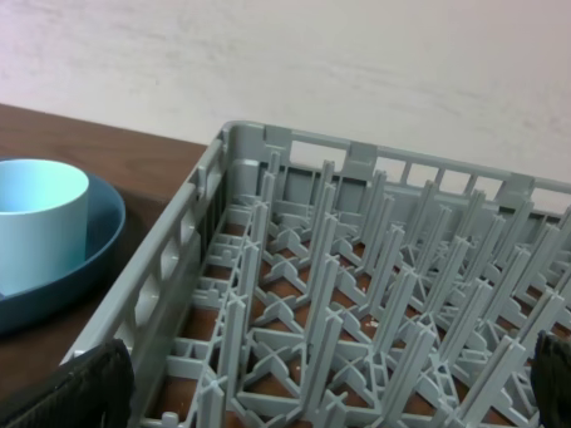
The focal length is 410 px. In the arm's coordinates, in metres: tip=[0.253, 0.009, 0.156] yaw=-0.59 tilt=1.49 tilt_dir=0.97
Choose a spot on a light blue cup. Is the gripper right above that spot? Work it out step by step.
Light blue cup: at (18, 198)
Where the gripper would land: below the picture
Gap right in the picture ≈ -0.210 m
Gap up in the picture ≈ 0.194 m
Picture right, in the arm's axes = (cos(yaw), sin(yaw)) = (cos(-0.59), sin(-0.59)) = (0.831, -0.556)
Picture up, in the arm's axes = (-sin(yaw), cos(yaw)) = (0.556, 0.831)
Move = gap right * picture right + gap up * picture up = -0.210 * (0.831, -0.556) + 0.194 * (0.556, 0.831) = (-0.067, 0.278) m
Target = tip + move = (0.253, 0.009) + (-0.067, 0.278) = (0.186, 0.287) m
Distance to move = sqrt((-0.067)^2 + 0.278^2) = 0.286 m
Lined up (within 0.02 m)? 0.286 >= 0.02, so no
